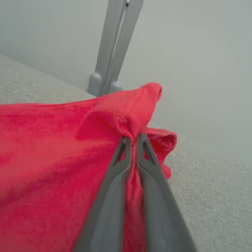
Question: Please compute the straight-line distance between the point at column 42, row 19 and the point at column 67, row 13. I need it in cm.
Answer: 8.3

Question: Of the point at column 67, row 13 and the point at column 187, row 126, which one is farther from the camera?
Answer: point at column 187, row 126

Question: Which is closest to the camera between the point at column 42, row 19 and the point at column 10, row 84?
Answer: point at column 10, row 84

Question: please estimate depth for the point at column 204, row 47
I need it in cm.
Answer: 41.5

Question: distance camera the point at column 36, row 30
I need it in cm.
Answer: 48.7

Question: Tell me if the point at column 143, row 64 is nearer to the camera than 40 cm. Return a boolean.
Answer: False

